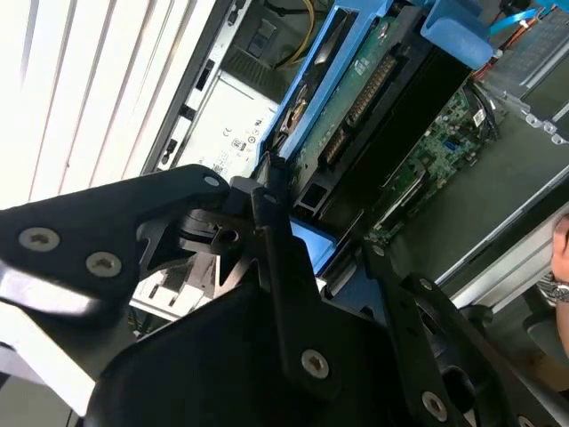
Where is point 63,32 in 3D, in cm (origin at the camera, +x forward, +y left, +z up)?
(42.5, 26.8, 21.9)

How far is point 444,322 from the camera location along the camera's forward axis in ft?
0.345

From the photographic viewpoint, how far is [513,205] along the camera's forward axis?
356 millimetres

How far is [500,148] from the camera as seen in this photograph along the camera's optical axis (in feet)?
1.413

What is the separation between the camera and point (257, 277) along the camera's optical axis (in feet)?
0.295

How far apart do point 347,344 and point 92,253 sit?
57 mm

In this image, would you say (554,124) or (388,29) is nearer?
(388,29)

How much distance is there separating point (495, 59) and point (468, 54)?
0.331 metres

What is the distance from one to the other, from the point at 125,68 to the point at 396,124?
1.432 feet

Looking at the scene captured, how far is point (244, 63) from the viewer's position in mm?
343

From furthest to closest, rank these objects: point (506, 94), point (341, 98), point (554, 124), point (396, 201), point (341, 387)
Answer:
point (396, 201) → point (506, 94) → point (554, 124) → point (341, 98) → point (341, 387)

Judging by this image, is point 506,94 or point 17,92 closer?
point 506,94

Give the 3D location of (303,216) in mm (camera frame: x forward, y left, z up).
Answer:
(134, -8, -2)

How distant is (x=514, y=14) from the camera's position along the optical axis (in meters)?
0.342

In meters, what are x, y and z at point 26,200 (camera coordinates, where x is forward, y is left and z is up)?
(0.557, 0.410, 0.018)

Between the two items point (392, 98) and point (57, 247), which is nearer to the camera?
point (57, 247)

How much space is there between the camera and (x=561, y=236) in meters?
0.538

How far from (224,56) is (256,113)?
0.175ft

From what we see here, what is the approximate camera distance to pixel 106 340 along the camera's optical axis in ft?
0.211

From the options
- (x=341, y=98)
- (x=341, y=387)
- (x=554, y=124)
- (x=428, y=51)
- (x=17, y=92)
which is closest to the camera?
(x=341, y=387)

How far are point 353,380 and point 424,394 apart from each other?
1.4cm

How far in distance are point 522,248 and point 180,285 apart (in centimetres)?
57.6

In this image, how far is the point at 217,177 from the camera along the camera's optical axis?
0.112 metres
